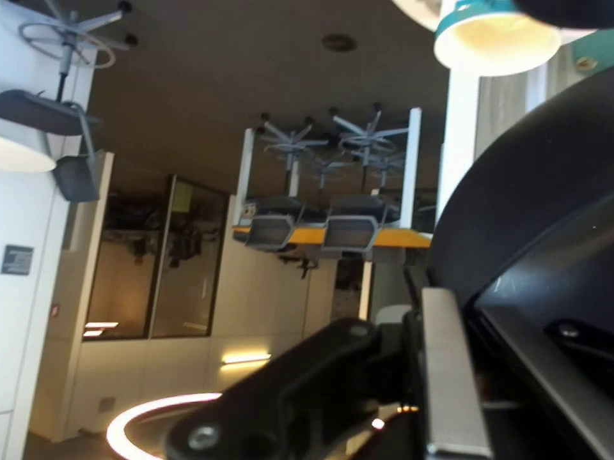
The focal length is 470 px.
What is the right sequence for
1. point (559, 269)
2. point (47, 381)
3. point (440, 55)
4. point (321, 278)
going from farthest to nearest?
point (321, 278), point (47, 381), point (440, 55), point (559, 269)

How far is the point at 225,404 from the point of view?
8.9cm

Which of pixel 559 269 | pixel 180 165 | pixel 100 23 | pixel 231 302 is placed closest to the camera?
pixel 559 269

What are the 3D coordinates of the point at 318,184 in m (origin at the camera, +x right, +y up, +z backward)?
(0.128, 0.495, -5.153)

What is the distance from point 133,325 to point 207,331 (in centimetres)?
101.6

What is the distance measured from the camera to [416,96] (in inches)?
134.05

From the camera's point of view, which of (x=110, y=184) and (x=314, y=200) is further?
(x=110, y=184)

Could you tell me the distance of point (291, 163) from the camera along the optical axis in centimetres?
458.8

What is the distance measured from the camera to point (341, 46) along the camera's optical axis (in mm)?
2889

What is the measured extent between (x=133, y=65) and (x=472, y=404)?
3.81 metres

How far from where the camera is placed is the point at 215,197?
23.446 feet

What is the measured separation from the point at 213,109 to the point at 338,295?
4.47 meters

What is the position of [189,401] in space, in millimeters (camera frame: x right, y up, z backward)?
(-1175, -1734, -4827)

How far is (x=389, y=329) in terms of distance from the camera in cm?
12.7

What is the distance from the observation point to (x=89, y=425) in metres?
5.42

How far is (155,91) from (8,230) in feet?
5.24

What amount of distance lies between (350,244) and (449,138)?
7.246ft

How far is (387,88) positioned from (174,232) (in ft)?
13.94

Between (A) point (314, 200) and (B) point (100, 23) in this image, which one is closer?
(B) point (100, 23)

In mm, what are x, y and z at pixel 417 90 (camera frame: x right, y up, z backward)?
(791, 1001, -3311)

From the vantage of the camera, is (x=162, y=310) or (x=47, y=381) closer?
(x=47, y=381)

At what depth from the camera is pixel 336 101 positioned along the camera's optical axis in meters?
3.67

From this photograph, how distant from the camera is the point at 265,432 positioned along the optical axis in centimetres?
8.3
